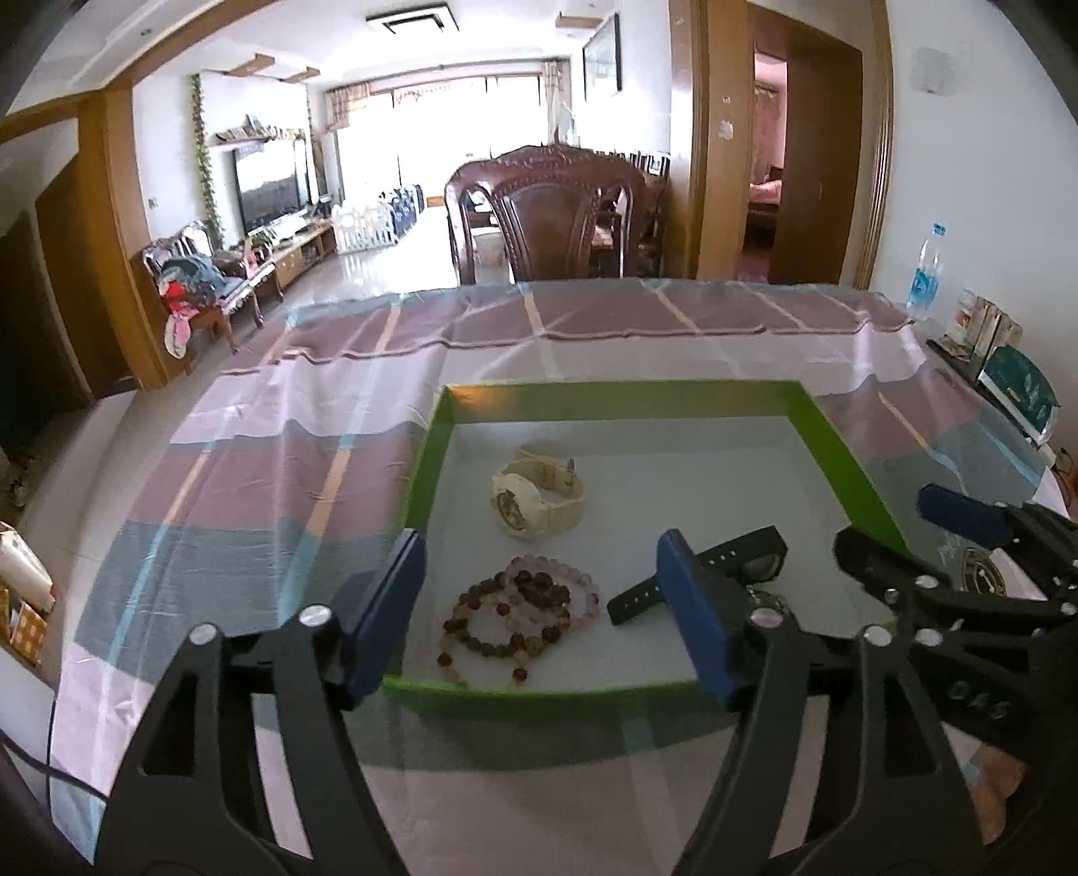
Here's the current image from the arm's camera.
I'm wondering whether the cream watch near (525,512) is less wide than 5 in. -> Yep
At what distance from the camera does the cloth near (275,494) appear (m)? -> 0.291 m
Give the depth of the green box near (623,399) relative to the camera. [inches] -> 11.5 in
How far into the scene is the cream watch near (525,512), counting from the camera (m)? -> 0.246 m
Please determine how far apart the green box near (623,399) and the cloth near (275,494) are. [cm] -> 28.9 cm
